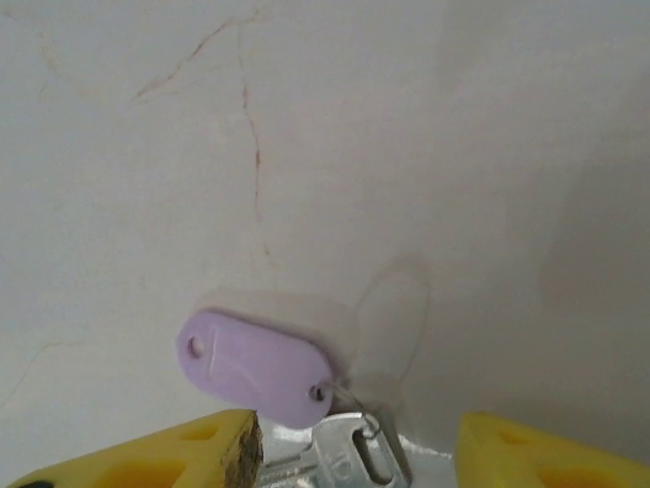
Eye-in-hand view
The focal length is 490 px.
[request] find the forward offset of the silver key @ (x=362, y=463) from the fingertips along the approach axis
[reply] The approach-axis offset between the TCP and the silver key @ (x=362, y=463) is 0.013 metres.
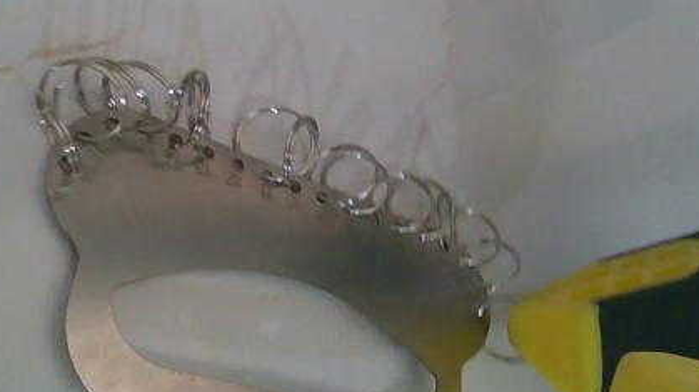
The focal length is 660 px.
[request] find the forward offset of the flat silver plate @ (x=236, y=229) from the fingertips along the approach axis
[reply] The approach-axis offset between the TCP and the flat silver plate @ (x=236, y=229) is 0.091 metres.
